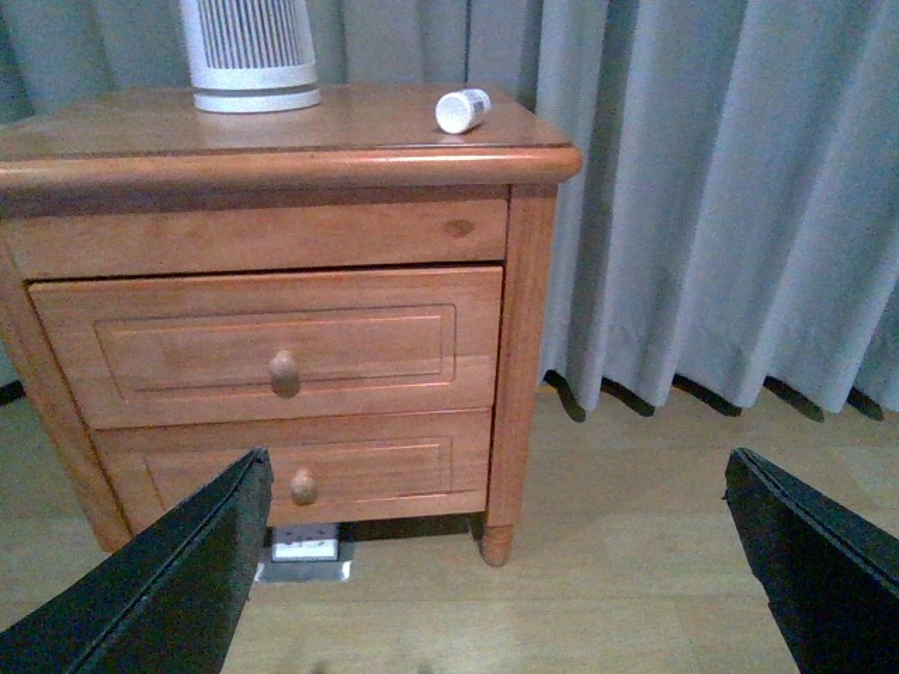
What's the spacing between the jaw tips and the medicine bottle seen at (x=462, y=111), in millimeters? 384 mm
